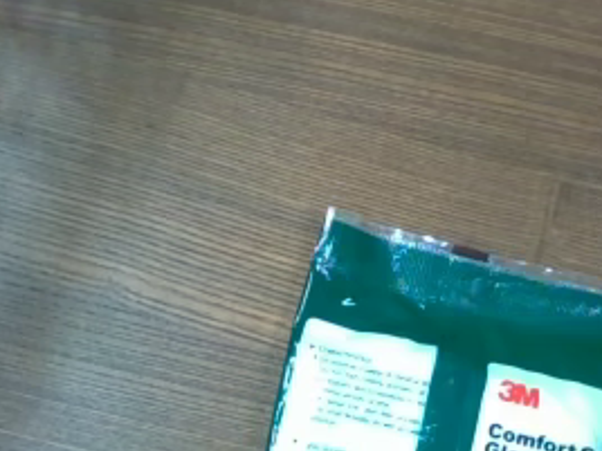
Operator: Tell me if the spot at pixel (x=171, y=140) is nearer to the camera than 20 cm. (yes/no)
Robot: no
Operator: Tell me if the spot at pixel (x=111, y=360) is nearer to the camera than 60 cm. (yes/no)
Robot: yes
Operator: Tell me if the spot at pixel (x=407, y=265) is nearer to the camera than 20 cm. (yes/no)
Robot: no
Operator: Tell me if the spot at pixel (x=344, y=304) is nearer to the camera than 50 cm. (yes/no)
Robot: yes
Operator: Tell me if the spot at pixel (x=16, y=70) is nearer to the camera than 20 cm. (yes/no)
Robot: no
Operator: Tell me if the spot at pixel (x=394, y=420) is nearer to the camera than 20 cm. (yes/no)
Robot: no
